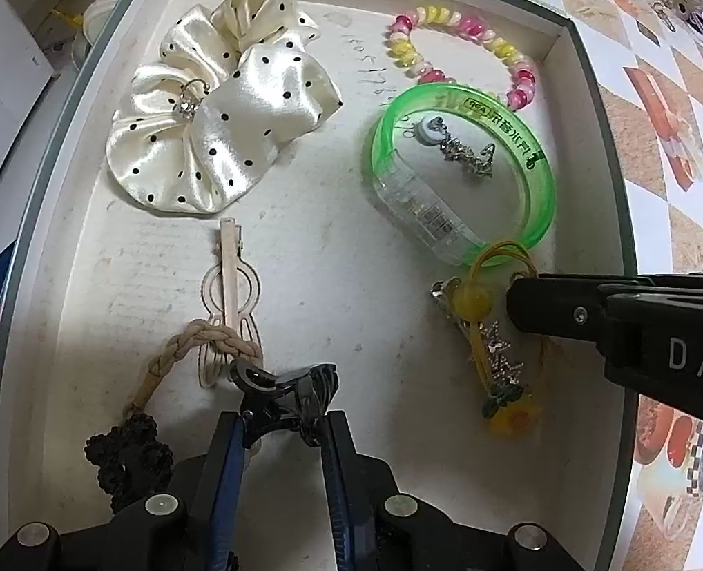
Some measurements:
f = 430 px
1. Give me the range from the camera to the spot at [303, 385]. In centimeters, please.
About 13 cm.
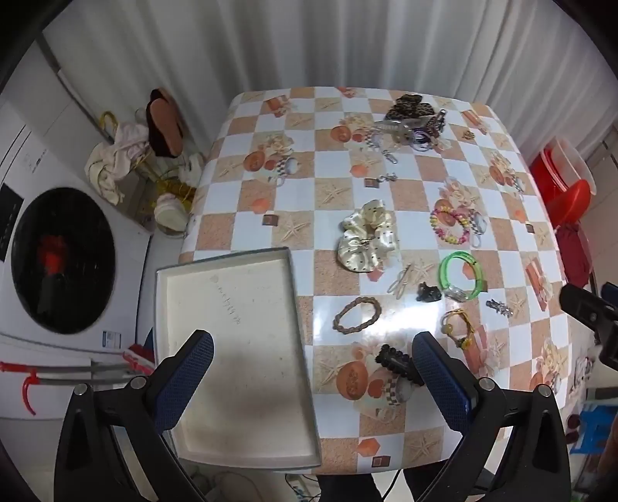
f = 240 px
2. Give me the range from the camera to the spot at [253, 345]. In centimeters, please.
About 30 cm.
